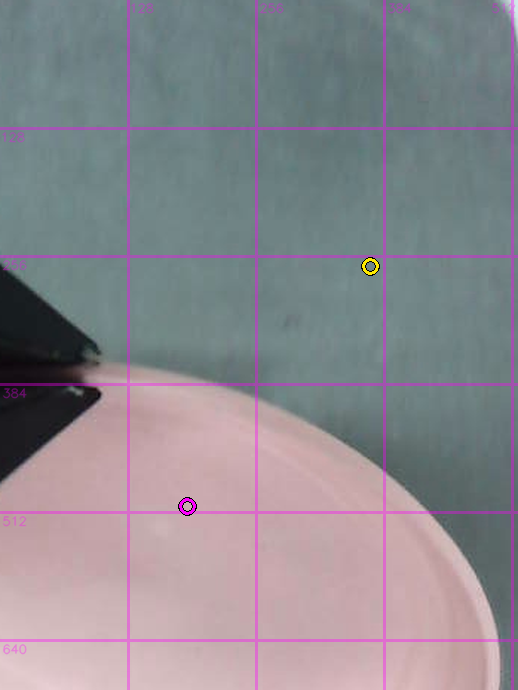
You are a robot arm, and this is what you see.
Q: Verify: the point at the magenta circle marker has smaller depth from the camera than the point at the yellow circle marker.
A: yep
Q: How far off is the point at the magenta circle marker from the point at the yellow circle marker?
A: 0.465 m
